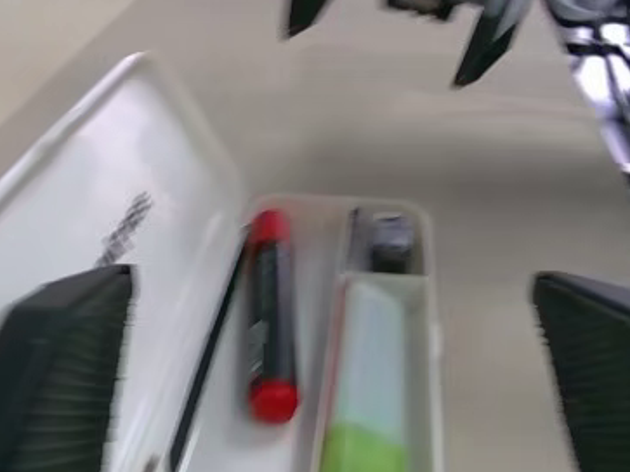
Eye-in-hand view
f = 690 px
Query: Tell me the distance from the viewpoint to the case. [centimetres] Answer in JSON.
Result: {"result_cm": 26.3}
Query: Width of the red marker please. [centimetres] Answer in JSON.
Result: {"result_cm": 1.7}
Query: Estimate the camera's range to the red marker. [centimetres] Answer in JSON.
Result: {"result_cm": 23.4}
